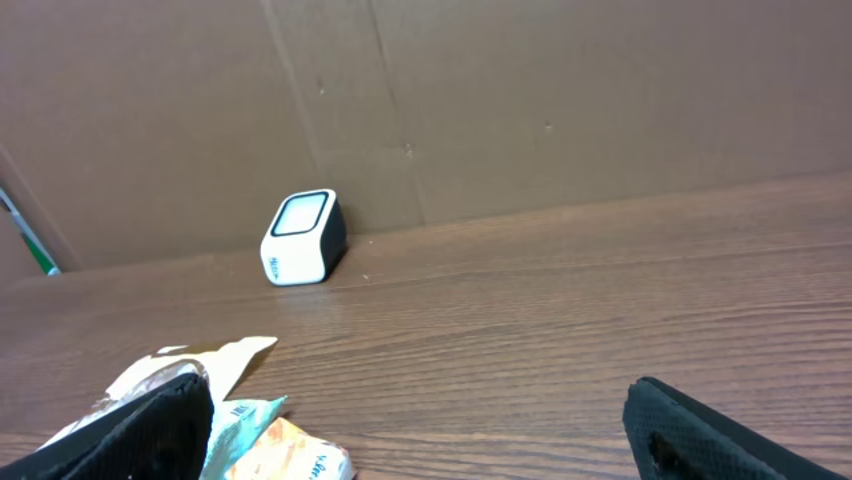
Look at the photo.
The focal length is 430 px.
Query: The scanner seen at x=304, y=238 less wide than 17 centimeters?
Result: Yes
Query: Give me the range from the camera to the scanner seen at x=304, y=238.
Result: 0.561 meters or so.
